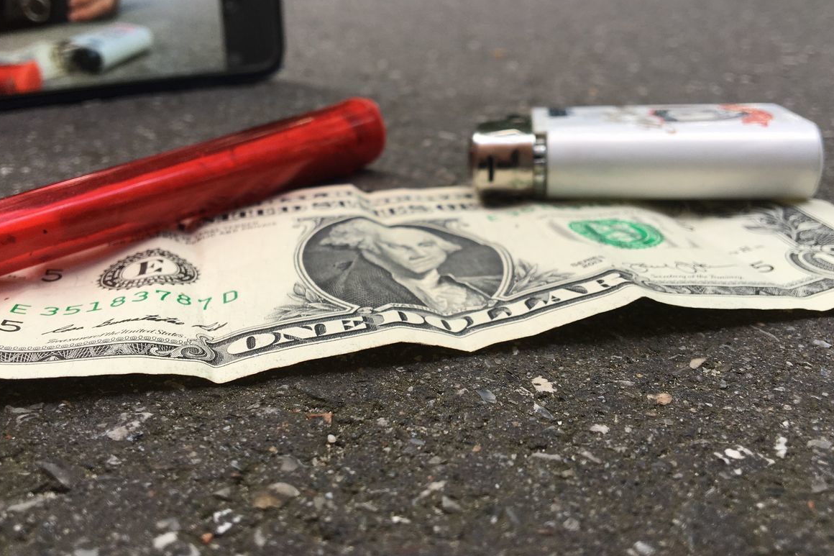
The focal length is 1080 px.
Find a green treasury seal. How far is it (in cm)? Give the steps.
Position in the image: (619, 233)
Opposite edges: (570, 226), (663, 239)
Apparent span = √((663 - 570)² + (239 - 226)²) = 94 px
Actual span ≈ 1.7 cm
Distance from the camera = focal length · actual span / apparent span = 1080 · 1.7 / 94 = 19.5 cm
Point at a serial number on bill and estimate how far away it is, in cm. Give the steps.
Position in the image: (127, 301)
Opposite edges: (9, 309), (236, 295)
Apparent span = √((236 - 9)² + (309 - 295)²) = 227 px
Actual span ≈ 3.7 cm
Distance from the camera = focal length · actual span / apparent span = 1080 · 3.7 / 227 = 17.6 cm
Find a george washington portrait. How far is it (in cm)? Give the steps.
Position in the image: (402, 266)
Opposite edges: (301, 253), (502, 279)
Apparent span = √((502 - 301)² + (279 - 253)²) = 203 px
Actual span ≈ 3.5 cm
Distance from the camera = focal length · actual span / apparent span = 1080 · 3.5 / 203 = 18.6 cm
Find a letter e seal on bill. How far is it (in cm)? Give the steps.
Position in the image: (147, 271)
Opposite edges: (100, 276), (195, 266)
Apparent span = √((195 - 100)² + (276 - 266)²) = 96 px
Actual span ≈ 1.6 cm
Distance from the camera = focal length · actual span / apparent span = 1080 · 1.6 / 96 = 18.0 cm
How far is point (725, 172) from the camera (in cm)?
20.1
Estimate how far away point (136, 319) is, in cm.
17.0
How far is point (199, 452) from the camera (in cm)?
14.8
